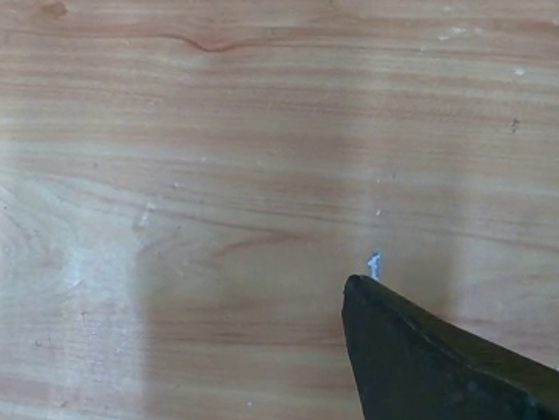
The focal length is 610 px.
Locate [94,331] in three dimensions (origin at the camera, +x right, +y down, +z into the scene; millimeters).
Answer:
(-63, 42, 201)

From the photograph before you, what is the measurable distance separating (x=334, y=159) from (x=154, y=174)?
0.06 m

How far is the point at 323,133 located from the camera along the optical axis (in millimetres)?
201

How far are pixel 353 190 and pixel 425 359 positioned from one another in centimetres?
9.9

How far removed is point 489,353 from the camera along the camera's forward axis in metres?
0.10

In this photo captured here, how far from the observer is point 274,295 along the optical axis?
19.8cm

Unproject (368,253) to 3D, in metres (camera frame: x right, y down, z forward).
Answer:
(0.027, 0.014, 0.197)

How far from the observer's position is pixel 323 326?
19.7 cm

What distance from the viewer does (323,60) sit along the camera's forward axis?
20.2cm

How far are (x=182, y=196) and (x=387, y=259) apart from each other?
0.226 ft

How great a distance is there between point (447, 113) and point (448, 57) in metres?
0.02

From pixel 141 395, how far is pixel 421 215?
0.11 meters

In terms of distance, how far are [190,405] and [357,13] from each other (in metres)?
0.14

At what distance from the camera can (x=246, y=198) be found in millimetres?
201

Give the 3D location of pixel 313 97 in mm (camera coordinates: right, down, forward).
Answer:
(11, -36, 202)

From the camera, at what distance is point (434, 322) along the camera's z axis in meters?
0.12

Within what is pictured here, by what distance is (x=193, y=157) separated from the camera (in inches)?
8.00

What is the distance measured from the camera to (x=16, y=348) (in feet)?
0.67
